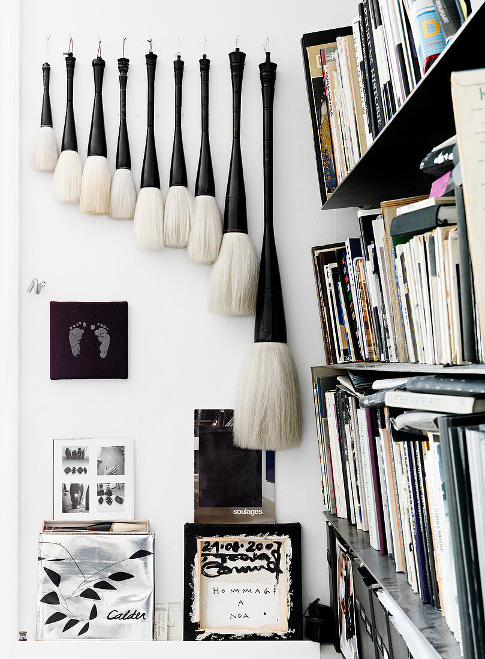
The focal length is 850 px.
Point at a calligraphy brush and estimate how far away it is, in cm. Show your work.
Location: (270, 346)
Edge pixels: (267, 53), (270, 448)
Span in the image = sqrt((270 - 267)**2 + (448 - 53)**2) = 395 px
Real span ~ 100.9 cm
Distance from the camera = focal length * real span / span in the image = 850 * 100.9 / 395 = 217.1 cm
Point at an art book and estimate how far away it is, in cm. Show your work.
Location: (229, 474)
Edge pixels: (202, 409), (249, 522)
Span in the image = sqrt((249 - 202)**2 + (522 - 409)**2) = 122 px
Real span ~ 32.3 cm
Distance from the camera = focal length * real span / span in the image = 850 * 32.3 / 122 = 225.0 cm
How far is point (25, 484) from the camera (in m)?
2.253
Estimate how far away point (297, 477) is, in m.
2.246
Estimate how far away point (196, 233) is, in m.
2.207
